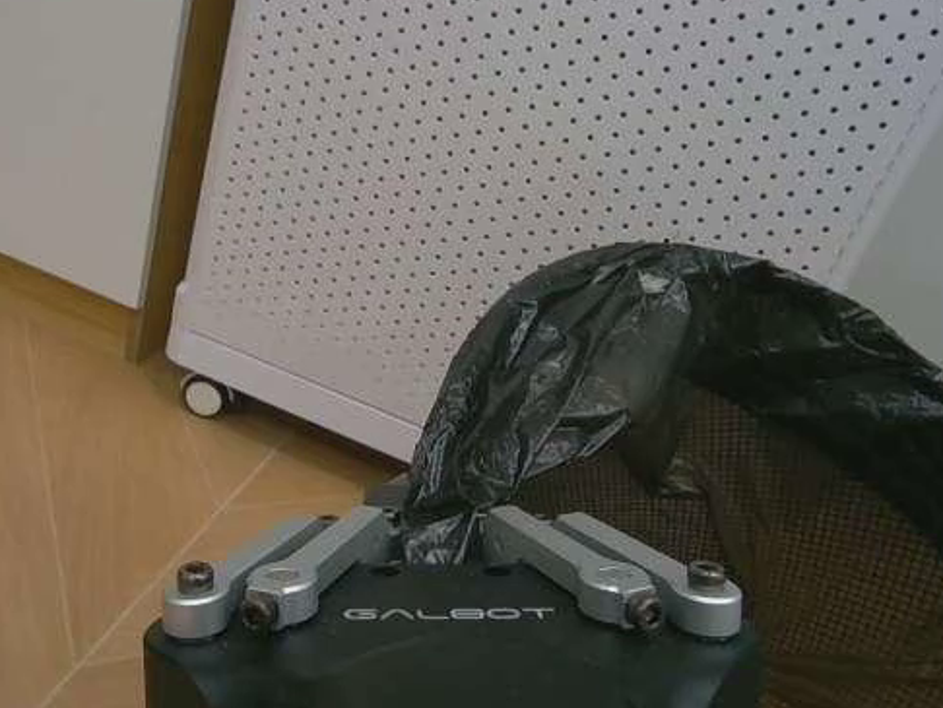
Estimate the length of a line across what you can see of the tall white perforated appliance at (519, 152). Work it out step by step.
Actual span ~ 56.3 cm
Opposite edges: (210, 152), (916, 152)
Span in pixels = 916 - 210 = 706 px
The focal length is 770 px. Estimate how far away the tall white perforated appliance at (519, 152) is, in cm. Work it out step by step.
Distance = focal length * actual span / span in pixels = 770 * 56.3 / 706 = 61.4 cm
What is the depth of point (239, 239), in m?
0.725
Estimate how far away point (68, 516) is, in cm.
64.2
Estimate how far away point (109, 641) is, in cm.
54.7
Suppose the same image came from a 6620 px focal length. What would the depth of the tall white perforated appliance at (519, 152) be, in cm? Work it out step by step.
Distance = focal length * actual span / span in pixels = 6620 * 56.3 / 706 = 527.9 cm
